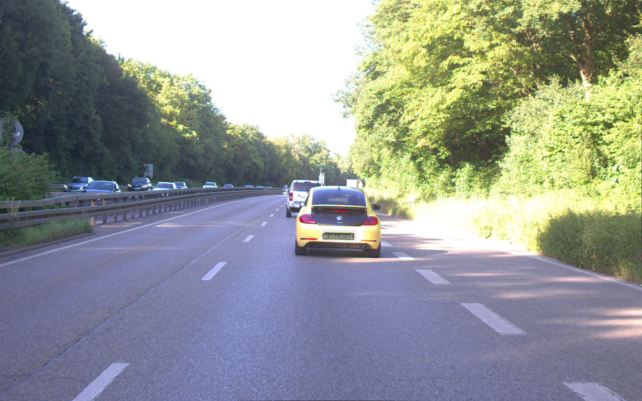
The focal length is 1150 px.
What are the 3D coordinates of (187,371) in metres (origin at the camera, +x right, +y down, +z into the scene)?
(-1.05, 1.38, 9.12)

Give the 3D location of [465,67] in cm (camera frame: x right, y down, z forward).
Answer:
(669, -585, 5238)

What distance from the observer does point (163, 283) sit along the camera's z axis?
16427 mm

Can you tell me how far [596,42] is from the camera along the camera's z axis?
48747 mm

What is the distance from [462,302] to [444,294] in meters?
1.05

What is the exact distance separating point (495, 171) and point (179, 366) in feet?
169

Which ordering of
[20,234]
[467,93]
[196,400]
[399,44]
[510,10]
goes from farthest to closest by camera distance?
[399,44]
[467,93]
[510,10]
[20,234]
[196,400]

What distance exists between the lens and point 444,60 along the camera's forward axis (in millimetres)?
54790

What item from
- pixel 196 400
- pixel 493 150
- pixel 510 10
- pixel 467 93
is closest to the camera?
pixel 196 400

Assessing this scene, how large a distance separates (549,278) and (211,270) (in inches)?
222

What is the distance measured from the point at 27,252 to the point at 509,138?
4458 cm

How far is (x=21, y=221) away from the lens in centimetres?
2270

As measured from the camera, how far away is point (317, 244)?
888 inches

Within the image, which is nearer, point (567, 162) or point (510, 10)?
point (567, 162)

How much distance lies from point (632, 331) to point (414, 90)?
4396cm

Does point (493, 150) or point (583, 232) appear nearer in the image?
point (583, 232)

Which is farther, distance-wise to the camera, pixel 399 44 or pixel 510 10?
pixel 399 44

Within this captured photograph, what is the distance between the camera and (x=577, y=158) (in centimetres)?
4080

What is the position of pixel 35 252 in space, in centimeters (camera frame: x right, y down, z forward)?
(-545, 107, 2207)

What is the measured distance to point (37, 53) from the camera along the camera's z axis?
74.1m

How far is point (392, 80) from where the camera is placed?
2437 inches

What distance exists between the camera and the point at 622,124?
42.9 metres

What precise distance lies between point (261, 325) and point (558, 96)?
3896cm
